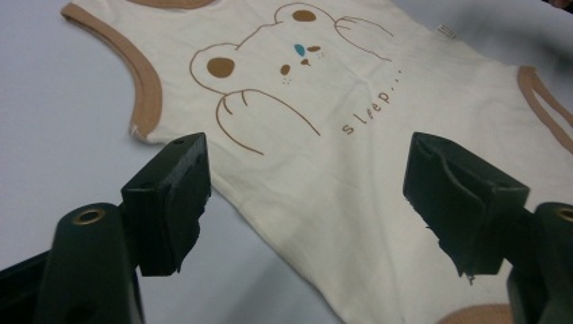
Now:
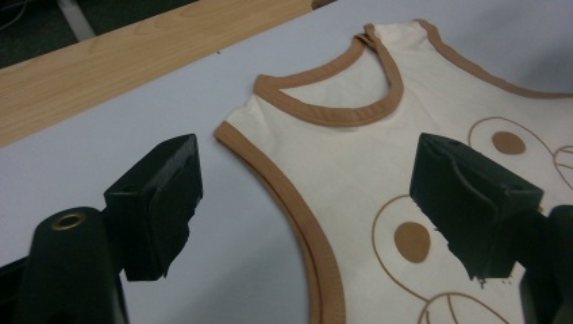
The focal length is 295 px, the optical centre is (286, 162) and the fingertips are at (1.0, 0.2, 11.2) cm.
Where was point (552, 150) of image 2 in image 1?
[334, 18]
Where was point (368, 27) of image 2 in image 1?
out of view
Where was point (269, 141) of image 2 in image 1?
[111, 16]
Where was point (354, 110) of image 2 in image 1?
out of view
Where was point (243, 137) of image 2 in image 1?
[88, 13]
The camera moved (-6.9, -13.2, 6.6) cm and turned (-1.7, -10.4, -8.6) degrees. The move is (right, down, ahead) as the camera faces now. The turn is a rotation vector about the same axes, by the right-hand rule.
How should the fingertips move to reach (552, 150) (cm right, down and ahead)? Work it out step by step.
In image 1: (334, 18)
Lens distortion: small
With the camera's turn undone = (334, 18) rotated by (1.7, 10.4, 8.6) degrees = (416, 12)
Disparity in y = 12 − 150 = -138 px
Pixels from centre = 12 − 162 = -150 px
Depth = (focal length × move down − pixels from centre × move ahead) ÷ disparity = (295 × (-13.2) − (-150) × 6.6) ÷ (-138) = (-3894 − (-990)) ÷ (-138) = -2904 ÷ (-138) = 21.0 cm
Right of the camera ≈ 19.2 cm
Down from the camera ≈ -0.9 cm
Offset = (right, down, depth) − fingertips = (19.2, -0.9, 21.0) − (1.0, 0.2, 11.2) = (18.2, -1.1, 9.8) cm
Is that point where the fingertips would close? no
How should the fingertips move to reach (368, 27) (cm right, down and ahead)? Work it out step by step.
In image 1: out of view, so can't triangulate
Depth by eye ≈ 25.2 cm
Right of the camera = (x − centre x) × depth ÷ focal length = (368 − 286) × 25.2 ÷ 295 = 7.0 cm
Down from the camera = (y − centre y) × depth ÷ focal length = (27 − 162) × 25.2 ÷ 295 = -11.5 cm
Offset = (right, down, depth) − fingertips = (7.0, -11.5, 25.2) − (1.0, 0.2, 11.2) = (6.0, -11.7, 14.0) cm
Is that point where the fingertips would close? no
